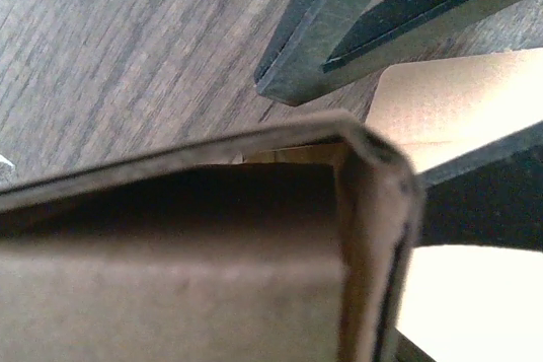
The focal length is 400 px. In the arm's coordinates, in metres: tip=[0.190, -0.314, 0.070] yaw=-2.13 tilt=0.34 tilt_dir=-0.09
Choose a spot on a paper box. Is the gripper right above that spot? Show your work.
Paper box: pixel (165, 289)
Where the gripper would land: (288, 256)
Gap right in the picture ≈ -0.005 m
Gap up in the picture ≈ 0.029 m, ignoring height (the point only appears below the landing spot because of the viewpoint)
Picture right, in the arm's axes = (cos(yaw), sin(yaw)) = (cos(-2.13), sin(-2.13)) = (-0.531, -0.848)
Picture up, in the arm's axes = (-sin(yaw), cos(yaw)) = (0.848, -0.531)
Move = gap right × picture right + gap up × picture up = -0.005 × (-0.531, -0.848) + 0.029 × (0.848, -0.531) = (0.027, -0.011) m
New position = tip + move = (0.190, -0.314) + (0.027, -0.011) = (0.217, -0.325) m
Length of the move = √(0.027² + (-0.011)²) = 0.029 m
Lined up (within 0.02 m)? 0.029 ≥ 0.02, so no
